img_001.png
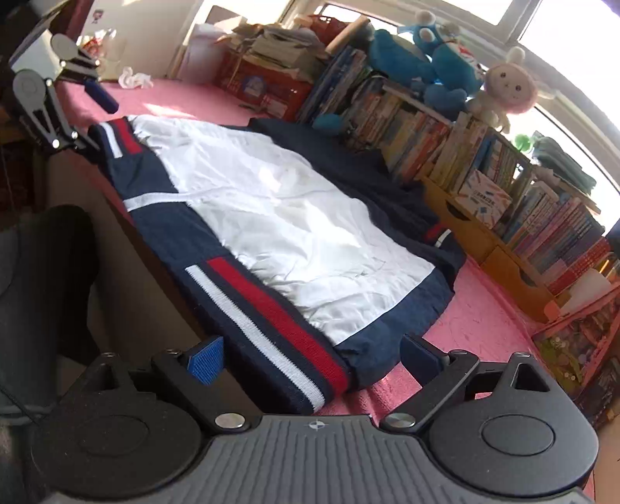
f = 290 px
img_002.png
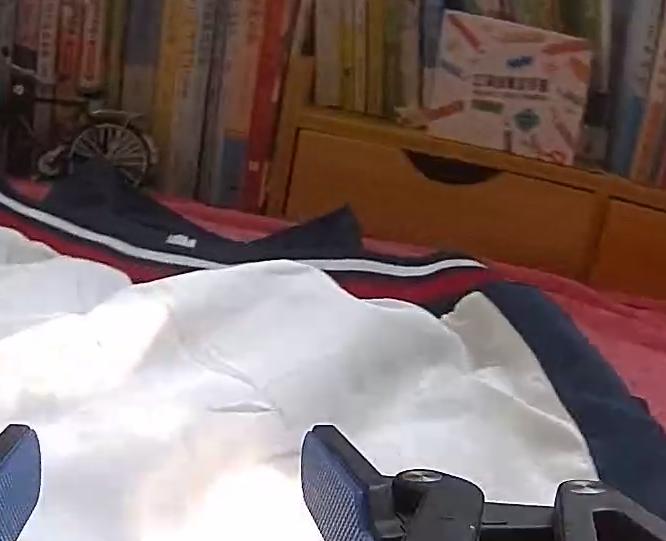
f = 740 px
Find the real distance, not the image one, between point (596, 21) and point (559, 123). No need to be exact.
107 mm
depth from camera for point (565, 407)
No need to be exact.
265 mm
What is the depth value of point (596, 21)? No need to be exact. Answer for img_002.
565 mm
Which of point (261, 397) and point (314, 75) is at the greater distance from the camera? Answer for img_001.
point (314, 75)
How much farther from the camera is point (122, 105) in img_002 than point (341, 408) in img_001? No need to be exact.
401 mm
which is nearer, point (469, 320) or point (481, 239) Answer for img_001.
point (469, 320)
